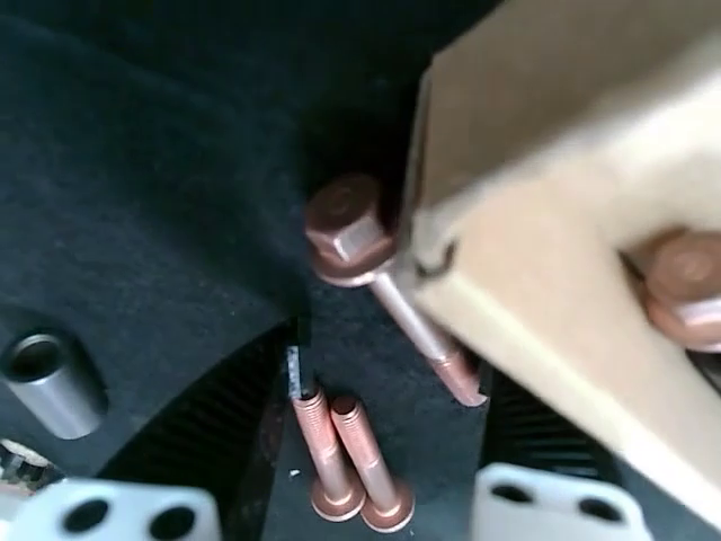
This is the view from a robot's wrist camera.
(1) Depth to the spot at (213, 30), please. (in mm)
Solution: Close to 82 millimeters.
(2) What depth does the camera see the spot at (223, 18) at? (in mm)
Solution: I'd say 80 millimeters.
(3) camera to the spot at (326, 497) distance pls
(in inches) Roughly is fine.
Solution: 7 inches.
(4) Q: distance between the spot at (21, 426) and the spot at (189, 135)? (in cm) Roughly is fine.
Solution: Around 18 centimeters, point to point.
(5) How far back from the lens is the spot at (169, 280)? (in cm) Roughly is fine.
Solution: 12 centimeters, roughly.
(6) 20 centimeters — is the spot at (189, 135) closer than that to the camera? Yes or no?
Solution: yes
